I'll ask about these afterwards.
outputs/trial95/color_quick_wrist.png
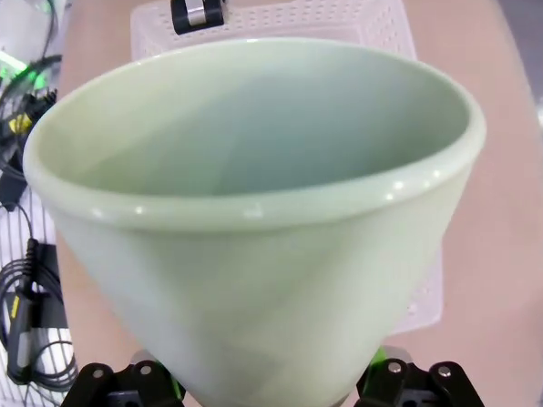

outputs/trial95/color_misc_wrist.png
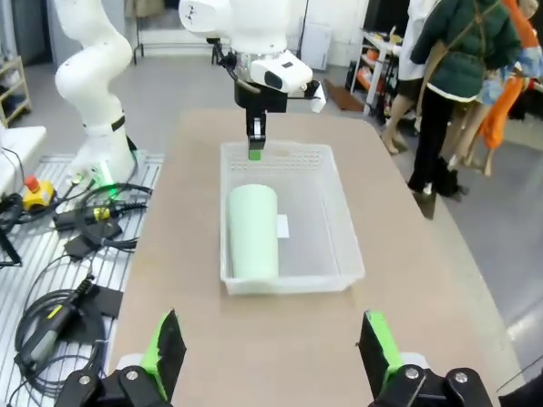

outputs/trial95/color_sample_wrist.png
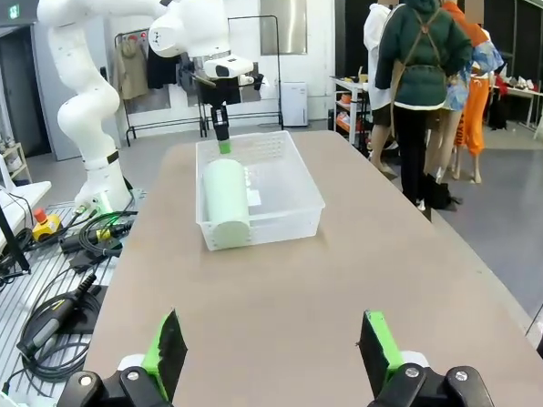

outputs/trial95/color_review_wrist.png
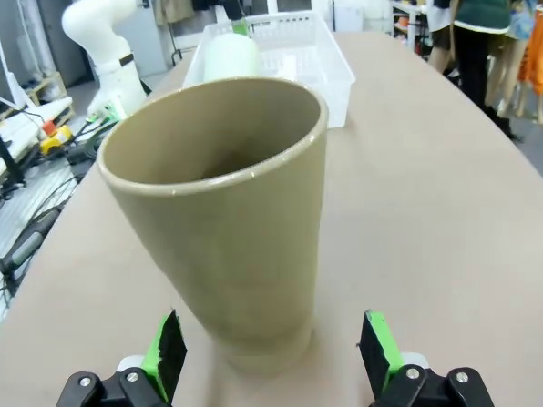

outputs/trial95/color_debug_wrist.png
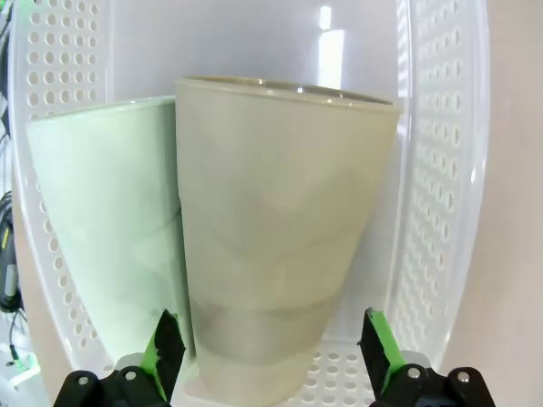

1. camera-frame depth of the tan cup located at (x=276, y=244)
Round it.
About 11 cm
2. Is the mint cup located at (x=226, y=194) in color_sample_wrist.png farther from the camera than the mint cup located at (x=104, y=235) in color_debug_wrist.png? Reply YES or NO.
YES
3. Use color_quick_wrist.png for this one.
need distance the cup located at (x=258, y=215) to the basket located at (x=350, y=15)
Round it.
About 36 cm
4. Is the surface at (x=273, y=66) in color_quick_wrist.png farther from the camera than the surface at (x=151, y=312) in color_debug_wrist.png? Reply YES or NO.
NO
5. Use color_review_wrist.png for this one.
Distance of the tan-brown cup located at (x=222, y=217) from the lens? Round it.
About 9 cm
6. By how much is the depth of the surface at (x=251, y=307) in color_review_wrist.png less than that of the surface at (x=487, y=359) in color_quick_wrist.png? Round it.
18 cm
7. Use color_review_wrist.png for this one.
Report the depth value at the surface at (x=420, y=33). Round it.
About 240 cm
